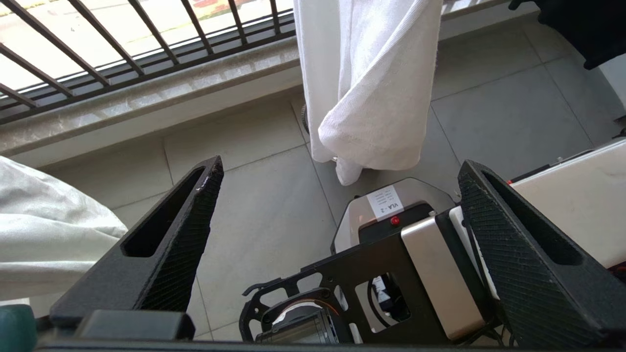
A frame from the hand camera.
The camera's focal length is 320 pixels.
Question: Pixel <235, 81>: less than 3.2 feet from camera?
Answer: No

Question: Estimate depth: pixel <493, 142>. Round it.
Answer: ~5 feet

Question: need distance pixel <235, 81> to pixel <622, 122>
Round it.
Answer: ~6 feet

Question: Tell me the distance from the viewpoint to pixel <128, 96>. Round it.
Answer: ~4 feet

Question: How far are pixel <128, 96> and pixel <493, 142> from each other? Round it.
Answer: ~5 feet

